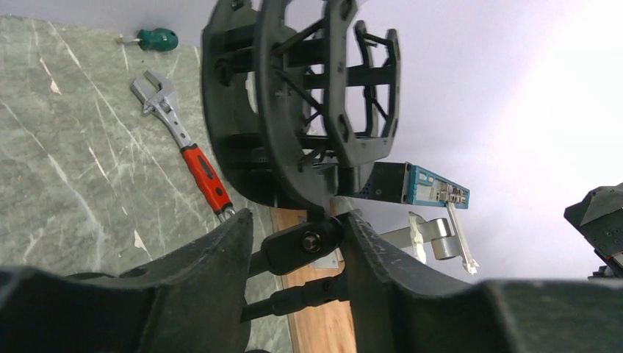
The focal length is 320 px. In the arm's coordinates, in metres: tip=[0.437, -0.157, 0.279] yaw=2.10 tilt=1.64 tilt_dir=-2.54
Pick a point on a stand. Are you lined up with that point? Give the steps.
Stand: pixel (304, 240)
Spot straight below the gripper: (297, 215)
Error right in the picture: about 0.008 m
Error up in the picture: about -0.007 m
Picture right, in the arm's axes = (cos(yaw), sin(yaw)) = (cos(2.10), sin(2.10)) = (-0.505, 0.863)
Picture up, in the arm's axes = (-sin(yaw), cos(yaw)) = (-0.863, -0.505)
Move = error right * picture right + error up * picture up = 0.008 * (-0.505, 0.863) + (-0.007) * (-0.863, -0.505) = (0.002, 0.010) m
Goal = tip + move = (0.437, -0.157) + (0.002, 0.010) = (0.439, -0.147) m
Distance to move = sqrt(0.002^2 + 0.010^2) = 0.010 m
Lined up (within 0.02 m)? 0.010 < 0.02, so yes
